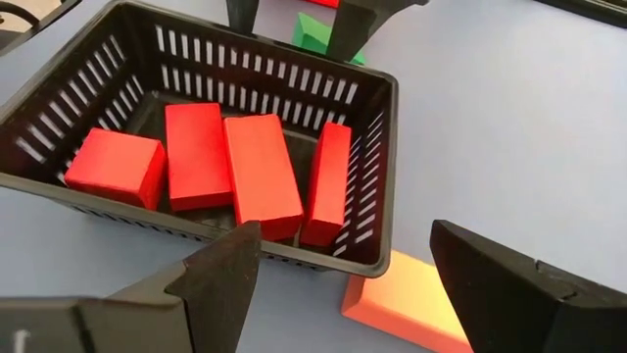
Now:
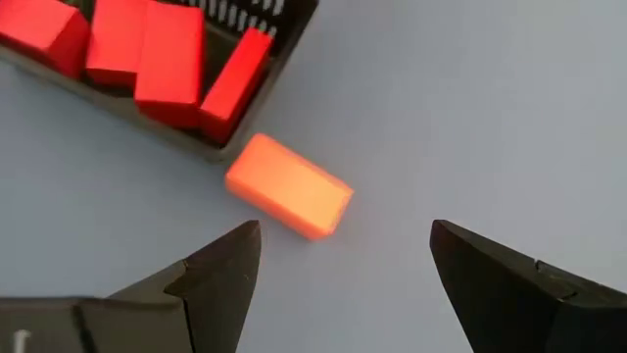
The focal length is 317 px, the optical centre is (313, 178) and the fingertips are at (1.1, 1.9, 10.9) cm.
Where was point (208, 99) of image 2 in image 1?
[316, 207]
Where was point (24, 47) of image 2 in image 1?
[108, 193]
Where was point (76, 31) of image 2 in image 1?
[157, 164]
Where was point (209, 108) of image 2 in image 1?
[320, 217]
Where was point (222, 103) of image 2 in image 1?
[333, 210]
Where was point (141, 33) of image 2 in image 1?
[222, 151]
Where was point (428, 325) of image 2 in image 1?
out of view
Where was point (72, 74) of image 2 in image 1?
[154, 207]
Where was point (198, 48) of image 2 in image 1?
[287, 155]
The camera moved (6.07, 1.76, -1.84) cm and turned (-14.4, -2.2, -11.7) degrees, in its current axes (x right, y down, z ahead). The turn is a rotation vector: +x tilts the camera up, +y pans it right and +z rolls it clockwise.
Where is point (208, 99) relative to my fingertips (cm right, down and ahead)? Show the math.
Match in image 1: (316, 207)
Lens distortion: small
With the camera's turn undone = (316, 207) rotated by (14.4, 2.2, 11.7) degrees = (330, 129)
Parallax in x = 330 - 208 = 122 px
Pixels from centre = 330 - 313 = 17 px
Depth = (focal length × move right - pixels from centre × move ahead) / parallax = (317 × 6.07 - 17 × (-1.84)) / 122 = (1924.19 - (-31.28)) / 122 = 1955.47 / 122 = 16.0 cm
Right of the camera = (x - centre x) × depth / focal length = (208 - 313) × 16.0 / 317 = -5.3 cm
Down from the camera = (y - centre y) × depth / focal length = (99 - 178) × 16.0 / 317 = -4.0 cm
Offset = (right, down, depth) - fingertips = (-5.3, -4.0, 16.0) - (1.1, 1.9, 10.9) = (-6.4, -5.9, 5.1) cm
Would closing now pinch that exact spot? no
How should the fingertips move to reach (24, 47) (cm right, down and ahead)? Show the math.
Match in image 1: (108, 193)
Lens distortion: small
With the camera's turn undone = (108, 193) rotated by (14.4, 2.2, 11.7) degrees = (127, 72)
Parallax in x = 127 - 24 = 103 px
Pixels from centre = 127 - 313 = -186 px
Depth = (focal length × move right - pixels from centre × move ahead) / parallax = (317 × 6.07 - (-186) × (-1.84)) / 103 = (1924.19 - 342.24) / 103 = 1581.95 / 103 = 15.4 cm
Right of the camera ≈ -14.2 cm
Down from the camera ≈ -6.4 cm
Offset = (right, down, depth) - fingertips = (-14.2, -6.4, 15.4) - (1.1, 1.9, 10.9) = (-15.3, -8.3, 4.5) cm
Would closing now pinch that exact spot? no
